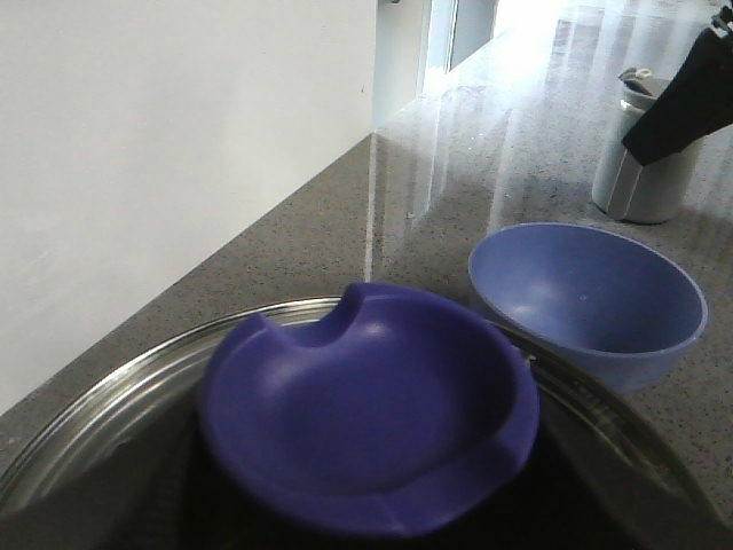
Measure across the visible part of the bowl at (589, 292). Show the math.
True size ≈ 14.9 cm
Edges: (487, 237), (686, 350)
Size in pixels = √((686 − 487)² + (350 − 237)²) = 229 px
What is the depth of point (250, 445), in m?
0.098
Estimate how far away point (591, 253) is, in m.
0.426
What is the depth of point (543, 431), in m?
0.101
